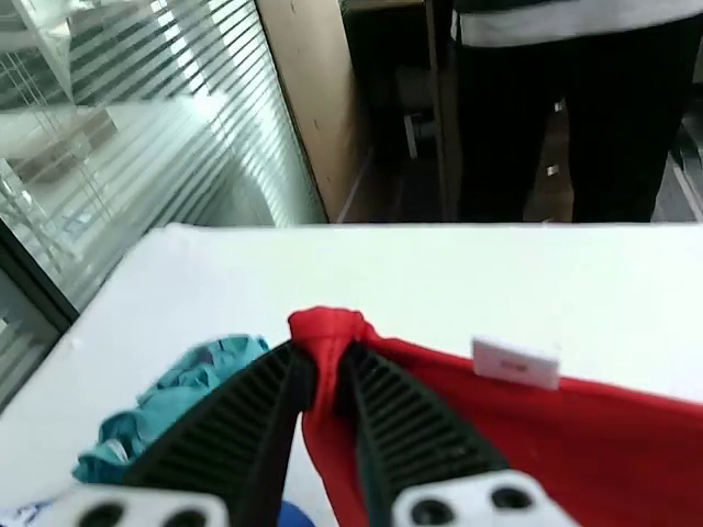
Weighing pixel (25, 389) against pixel (49, 244) for camera distance, the nearer is pixel (25, 389).
Pixel (370, 235) lies at a distance from pixel (49, 244) of about 432 millimetres.
The straight-line distance between pixel (207, 240) and pixel (219, 30) is 583 millimetres.
